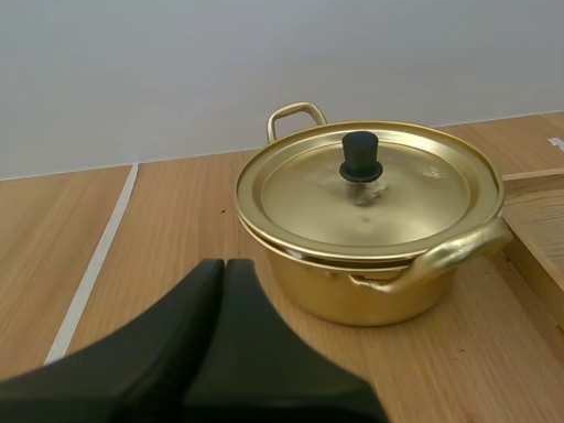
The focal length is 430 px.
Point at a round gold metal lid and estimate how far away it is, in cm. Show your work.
Pixel: (438, 188)
Opposite edges: (236, 198), (502, 184)
Apparent span = √((502 - 236)² + (198 - 184)²) = 266 px
Physical span ≈ 16.5 cm
Depth = focal length × physical span / apparent span = 430 × 16.5 / 266 = 26.7 cm
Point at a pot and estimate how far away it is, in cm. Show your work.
Pixel: (366, 237)
Opposite edges: (235, 194), (497, 247)
Apparent span = √((497 - 235)² + (247 - 194)²) = 267 px
Physical span ≈ 15.6 cm
Depth = focal length × physical span / apparent span = 430 × 15.6 / 267 = 25.1 cm
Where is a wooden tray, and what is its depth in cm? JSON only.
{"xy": [559, 210], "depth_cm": 32.8}
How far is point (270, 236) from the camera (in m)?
0.242
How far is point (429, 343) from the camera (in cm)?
25.3
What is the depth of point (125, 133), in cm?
47.5
